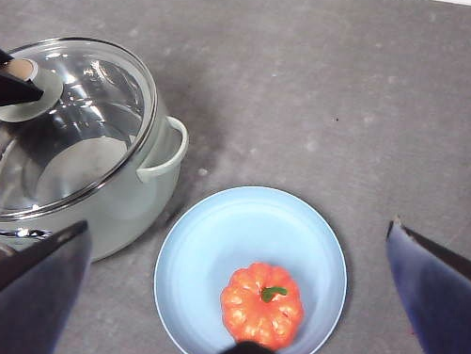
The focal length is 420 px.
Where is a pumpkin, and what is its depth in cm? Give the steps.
Location: (262, 304)
Edges: (222, 293), (303, 315)
Size in pixels = sqrt((303 - 222)**2 + (315 - 293)**2) = 84 px
Actual size ~ 7.7 cm
Depth = focal length * actual size / size in pixels = 420 * 7.7 / 84 = 38.5 cm
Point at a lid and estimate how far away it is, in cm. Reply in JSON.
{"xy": [92, 142], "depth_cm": 54.4}
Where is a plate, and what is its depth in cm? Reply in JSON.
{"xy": [215, 246], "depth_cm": 48.0}
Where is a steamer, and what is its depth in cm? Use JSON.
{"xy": [135, 199], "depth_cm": 42.7}
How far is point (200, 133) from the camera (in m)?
0.577
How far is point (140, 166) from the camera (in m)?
0.408
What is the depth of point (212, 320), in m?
0.436
